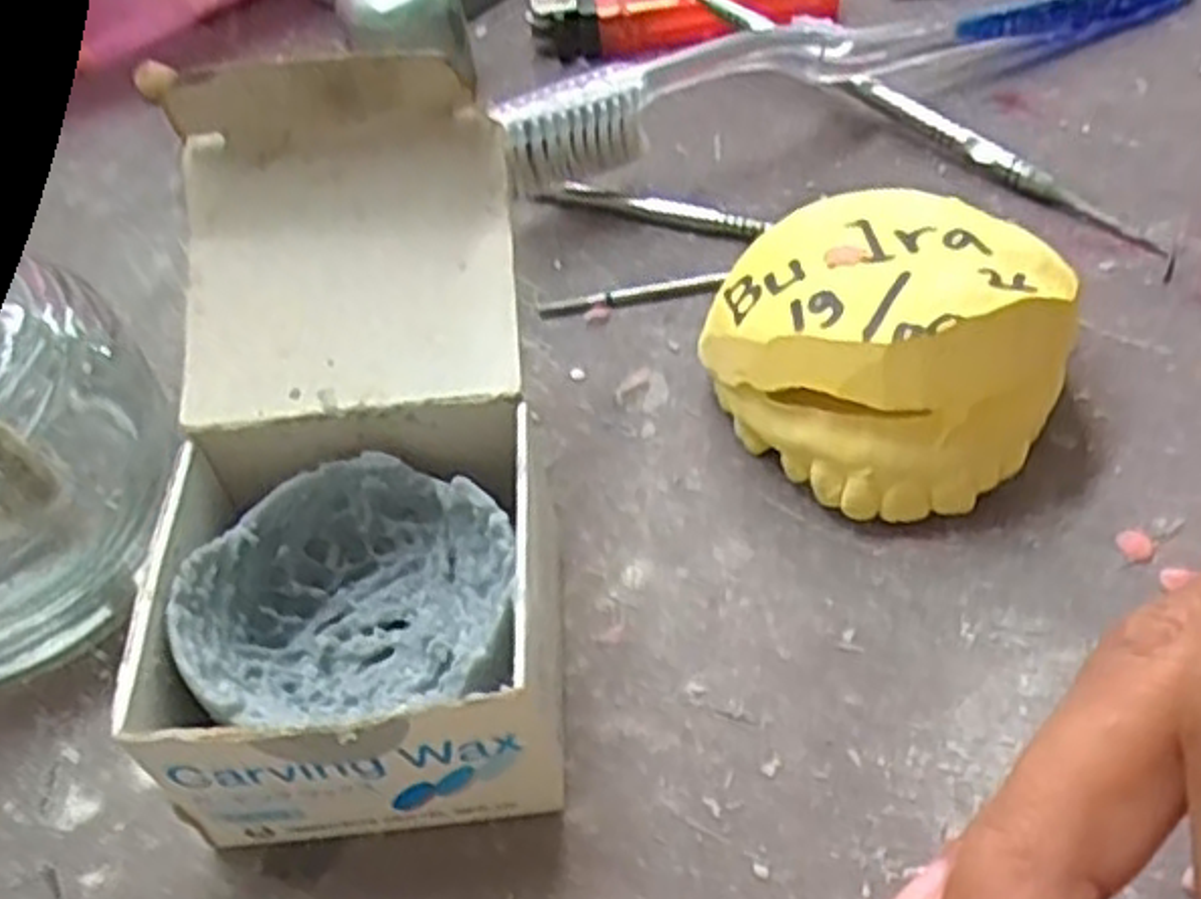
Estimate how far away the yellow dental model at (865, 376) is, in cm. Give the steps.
Endpoints: (698, 350), (1074, 350)
Physical span ≈ 6.6 cm
Apparent span = 1074 − 698 = 376 px
Focal length ≈ 1130 px
Depth = focal length × physical span / apparent span = 1130 × 6.6 / 376 = 19.8 cm
